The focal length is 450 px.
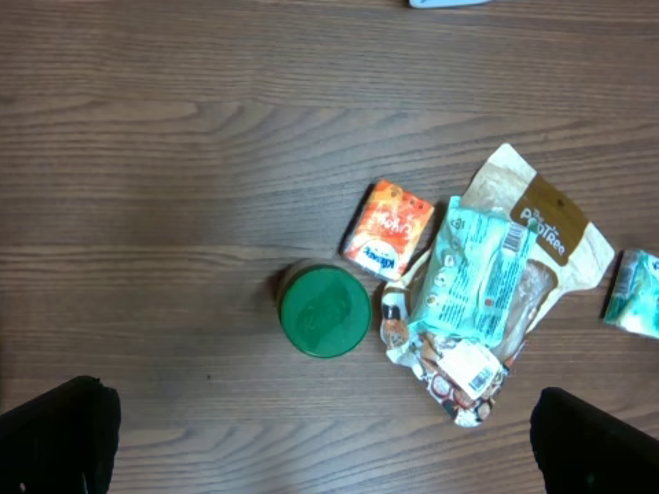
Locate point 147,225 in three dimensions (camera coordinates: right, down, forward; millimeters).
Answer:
(-156, -18, 378)

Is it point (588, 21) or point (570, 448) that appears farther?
point (588, 21)

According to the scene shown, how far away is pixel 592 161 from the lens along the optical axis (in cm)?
43.5

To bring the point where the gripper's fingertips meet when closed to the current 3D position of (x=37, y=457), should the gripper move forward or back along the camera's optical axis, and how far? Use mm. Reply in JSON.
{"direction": "back", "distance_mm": 21}

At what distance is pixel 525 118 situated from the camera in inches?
16.66

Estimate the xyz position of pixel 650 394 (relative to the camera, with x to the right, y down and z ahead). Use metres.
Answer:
(0.328, 0.151, 0.457)

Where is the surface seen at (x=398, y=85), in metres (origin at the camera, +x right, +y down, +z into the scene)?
(0.062, -0.146, 0.404)

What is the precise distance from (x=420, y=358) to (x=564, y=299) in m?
0.165

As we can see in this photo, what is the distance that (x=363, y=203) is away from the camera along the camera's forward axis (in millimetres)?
404

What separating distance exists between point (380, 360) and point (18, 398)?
1.032 ft

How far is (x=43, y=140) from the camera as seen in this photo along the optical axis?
0.363 metres

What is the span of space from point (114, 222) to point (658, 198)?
0.517 m

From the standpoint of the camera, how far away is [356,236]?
380 millimetres

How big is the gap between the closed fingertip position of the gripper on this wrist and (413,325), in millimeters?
293

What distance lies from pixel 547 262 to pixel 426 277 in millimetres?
111

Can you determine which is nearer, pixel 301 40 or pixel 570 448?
pixel 570 448

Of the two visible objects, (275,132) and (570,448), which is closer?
(570,448)

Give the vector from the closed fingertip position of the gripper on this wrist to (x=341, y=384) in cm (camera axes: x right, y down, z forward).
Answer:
(1.3, 9.2, 31.4)

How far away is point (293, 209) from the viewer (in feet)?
1.296

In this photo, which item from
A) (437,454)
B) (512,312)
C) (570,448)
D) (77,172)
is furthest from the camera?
(437,454)

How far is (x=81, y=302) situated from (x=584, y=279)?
17.64 inches

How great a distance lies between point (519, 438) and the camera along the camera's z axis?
1.436 feet

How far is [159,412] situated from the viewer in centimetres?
38.6

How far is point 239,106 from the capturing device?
1.261ft

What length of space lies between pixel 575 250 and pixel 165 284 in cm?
36.8

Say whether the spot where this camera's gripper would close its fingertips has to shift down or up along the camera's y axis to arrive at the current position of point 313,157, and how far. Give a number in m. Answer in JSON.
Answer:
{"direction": "up", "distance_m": 0.114}

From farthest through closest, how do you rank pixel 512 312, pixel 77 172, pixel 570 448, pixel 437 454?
1. pixel 437 454
2. pixel 512 312
3. pixel 77 172
4. pixel 570 448
